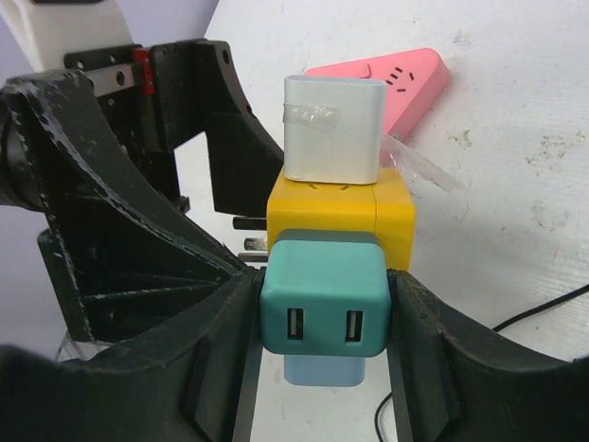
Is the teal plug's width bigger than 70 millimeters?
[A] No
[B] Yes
[A] No
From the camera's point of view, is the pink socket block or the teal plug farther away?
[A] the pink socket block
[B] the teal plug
[A] the pink socket block
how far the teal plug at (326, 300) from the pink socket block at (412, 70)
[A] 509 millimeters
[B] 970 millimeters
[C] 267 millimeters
[C] 267 millimeters
